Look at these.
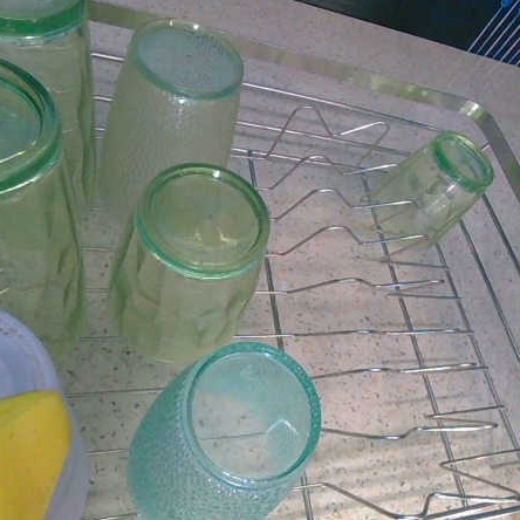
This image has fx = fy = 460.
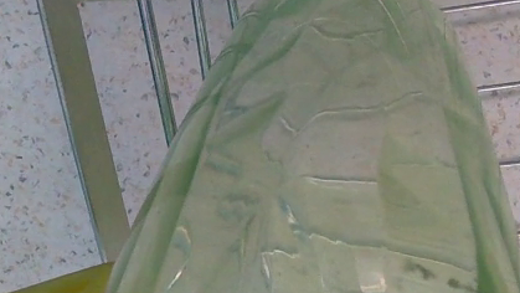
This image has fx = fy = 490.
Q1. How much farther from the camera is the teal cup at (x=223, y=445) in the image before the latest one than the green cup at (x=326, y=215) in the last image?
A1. 8.3 cm.

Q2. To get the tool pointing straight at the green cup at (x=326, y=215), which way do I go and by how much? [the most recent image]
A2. 0.3 cm to the right; 2.8 cm up.

